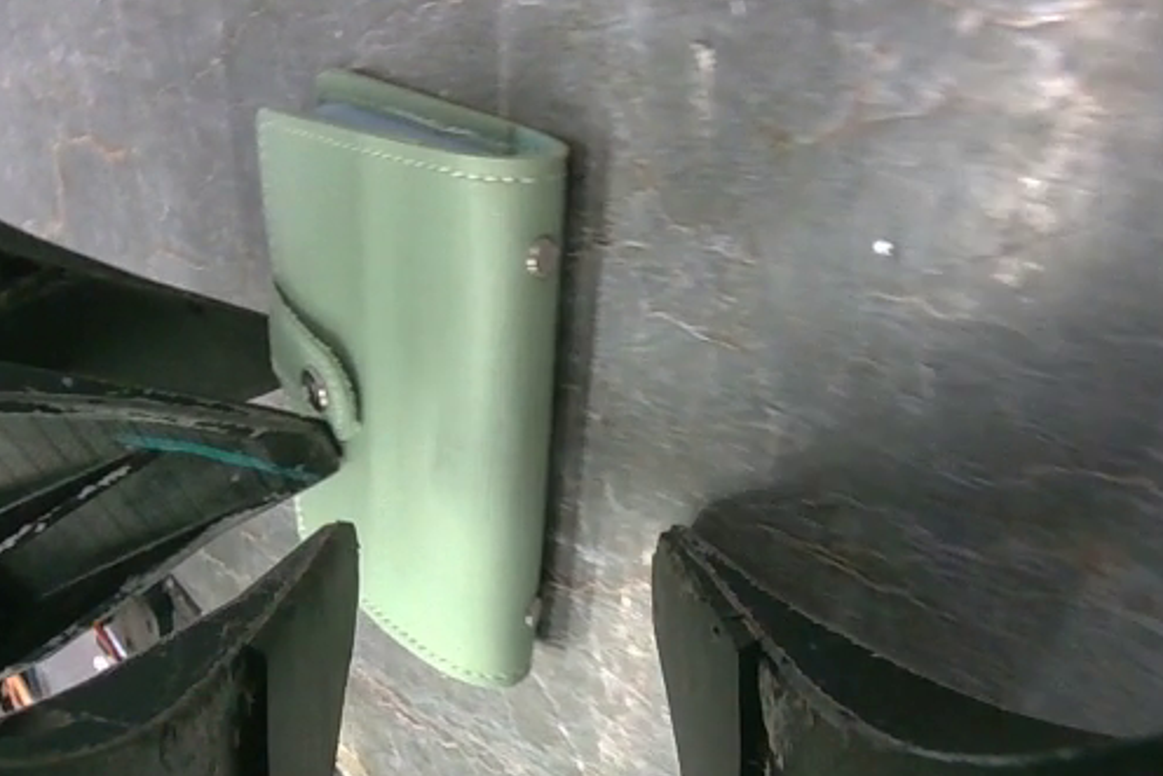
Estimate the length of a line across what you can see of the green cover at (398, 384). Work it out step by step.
True size ≈ 11.2 cm
Edge pixels: (384, 625), (415, 94)
Size in the image = √((415 - 384)² + (625 - 94)²) = 532 px
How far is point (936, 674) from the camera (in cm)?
12.1
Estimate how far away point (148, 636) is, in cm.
41.6
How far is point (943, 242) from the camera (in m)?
0.104
